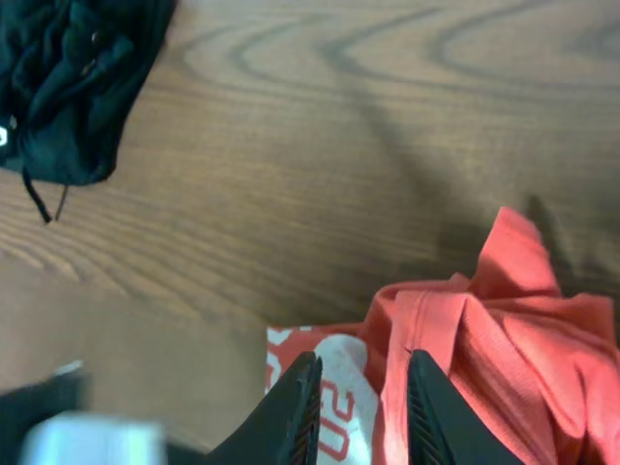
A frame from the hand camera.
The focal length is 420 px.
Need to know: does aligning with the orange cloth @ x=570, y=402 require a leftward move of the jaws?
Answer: No
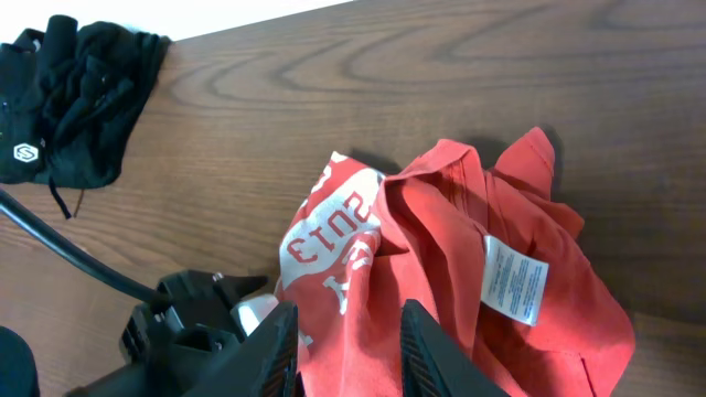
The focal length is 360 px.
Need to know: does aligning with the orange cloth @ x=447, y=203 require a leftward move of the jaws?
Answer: No
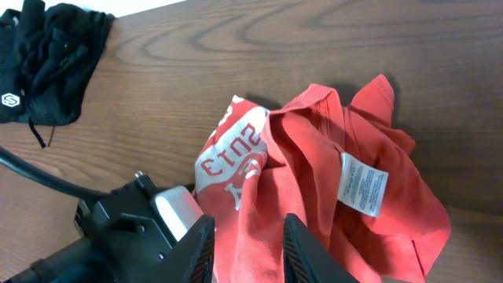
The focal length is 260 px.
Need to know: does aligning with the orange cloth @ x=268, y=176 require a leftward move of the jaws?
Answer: No
